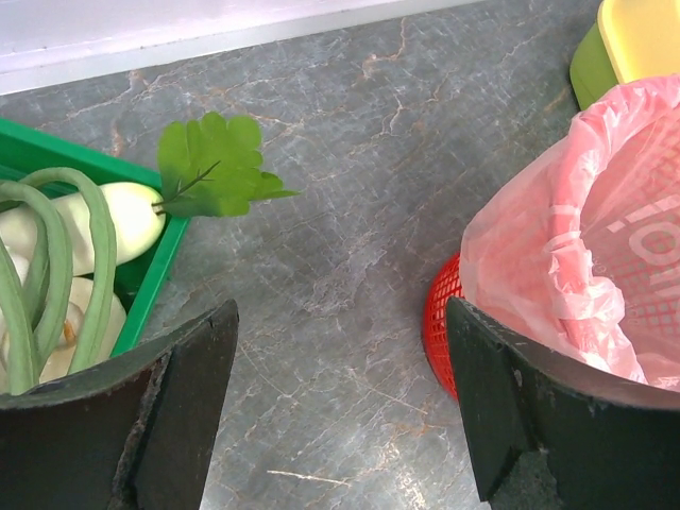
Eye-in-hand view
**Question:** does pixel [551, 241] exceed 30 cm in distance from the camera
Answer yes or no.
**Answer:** no

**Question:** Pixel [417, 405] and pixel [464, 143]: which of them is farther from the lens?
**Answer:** pixel [464, 143]

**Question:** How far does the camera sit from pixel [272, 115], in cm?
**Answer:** 40.5 cm

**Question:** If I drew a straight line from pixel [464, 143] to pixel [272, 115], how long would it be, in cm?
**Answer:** 21.2 cm

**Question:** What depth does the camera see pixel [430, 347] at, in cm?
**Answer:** 36.7 cm

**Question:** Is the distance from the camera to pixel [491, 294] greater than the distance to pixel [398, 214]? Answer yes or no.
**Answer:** no

